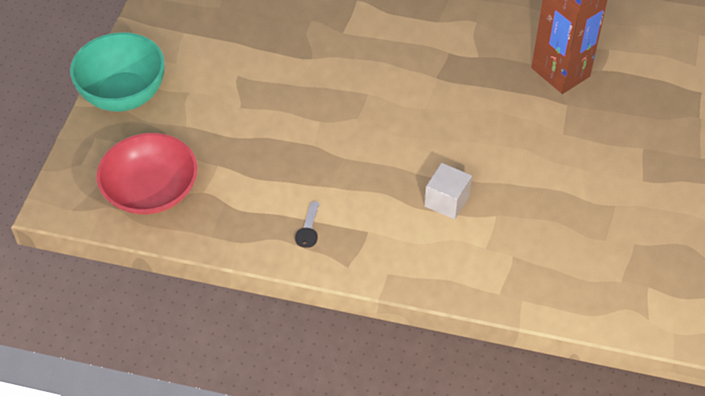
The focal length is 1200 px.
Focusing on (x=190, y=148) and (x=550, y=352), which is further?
(x=190, y=148)

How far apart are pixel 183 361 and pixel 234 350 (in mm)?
72

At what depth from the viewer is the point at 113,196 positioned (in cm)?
106.7

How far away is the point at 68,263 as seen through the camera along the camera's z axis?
5.788 feet

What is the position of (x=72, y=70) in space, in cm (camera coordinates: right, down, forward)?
(-26.2, -12.0, 112.4)

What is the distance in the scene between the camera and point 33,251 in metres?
1.778

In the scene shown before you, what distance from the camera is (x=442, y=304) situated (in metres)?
1.012

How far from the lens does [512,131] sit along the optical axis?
112.5cm

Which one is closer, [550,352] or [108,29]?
[550,352]

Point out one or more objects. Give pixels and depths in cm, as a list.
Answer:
- bowl [118,71]: 116.7 cm
- block [448,191]: 104.6 cm
- key [308,229]: 105.6 cm

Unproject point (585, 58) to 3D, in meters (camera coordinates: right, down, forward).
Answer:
(0.219, -0.132, 1.132)

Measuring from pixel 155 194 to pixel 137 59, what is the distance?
6.31 inches

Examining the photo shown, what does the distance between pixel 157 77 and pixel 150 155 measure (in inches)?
2.99

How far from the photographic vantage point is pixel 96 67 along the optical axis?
1.158m

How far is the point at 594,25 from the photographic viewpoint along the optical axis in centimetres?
110.0

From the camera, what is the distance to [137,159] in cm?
109.7

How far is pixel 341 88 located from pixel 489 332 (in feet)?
0.961

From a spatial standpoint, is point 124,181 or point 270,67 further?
point 270,67
